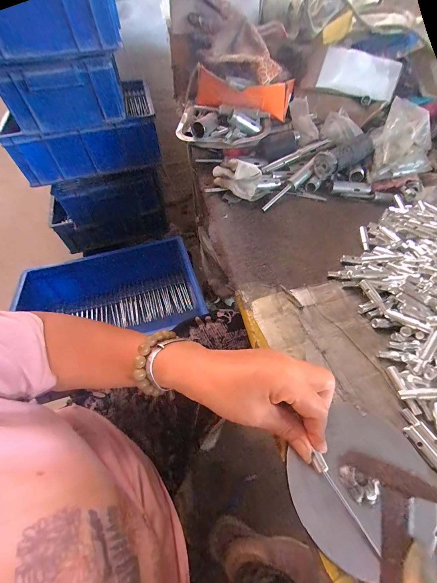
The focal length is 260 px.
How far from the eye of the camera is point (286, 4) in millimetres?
588

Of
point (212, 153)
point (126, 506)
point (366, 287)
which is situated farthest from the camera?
point (212, 153)

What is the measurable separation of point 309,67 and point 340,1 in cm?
9.8

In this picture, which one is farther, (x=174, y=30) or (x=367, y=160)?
(x=174, y=30)

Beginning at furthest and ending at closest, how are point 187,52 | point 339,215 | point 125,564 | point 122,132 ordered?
point 122,132, point 187,52, point 339,215, point 125,564

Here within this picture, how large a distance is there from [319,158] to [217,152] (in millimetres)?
201

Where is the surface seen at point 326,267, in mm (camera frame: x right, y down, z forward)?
(165, -37, 399)

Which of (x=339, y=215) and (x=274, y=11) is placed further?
(x=274, y=11)

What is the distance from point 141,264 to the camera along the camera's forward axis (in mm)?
687

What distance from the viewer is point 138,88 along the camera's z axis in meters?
0.798

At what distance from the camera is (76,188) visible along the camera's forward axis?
77.5 cm

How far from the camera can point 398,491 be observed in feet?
0.587

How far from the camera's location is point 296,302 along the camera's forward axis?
350 mm

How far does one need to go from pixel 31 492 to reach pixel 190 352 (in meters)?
0.160

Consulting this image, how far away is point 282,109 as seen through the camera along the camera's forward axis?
1.765ft

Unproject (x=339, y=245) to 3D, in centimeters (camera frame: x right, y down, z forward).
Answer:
(19.8, -7.6, 42.9)

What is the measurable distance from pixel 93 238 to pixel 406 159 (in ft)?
3.138

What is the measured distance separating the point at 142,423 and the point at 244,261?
0.297m

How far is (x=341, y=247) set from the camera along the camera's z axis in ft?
1.402

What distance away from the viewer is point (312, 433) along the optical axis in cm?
23.1

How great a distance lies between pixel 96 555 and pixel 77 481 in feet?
0.184

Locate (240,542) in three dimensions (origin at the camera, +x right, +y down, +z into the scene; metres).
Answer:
(0.047, 0.547, 0.569)

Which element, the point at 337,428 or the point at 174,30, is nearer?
the point at 337,428
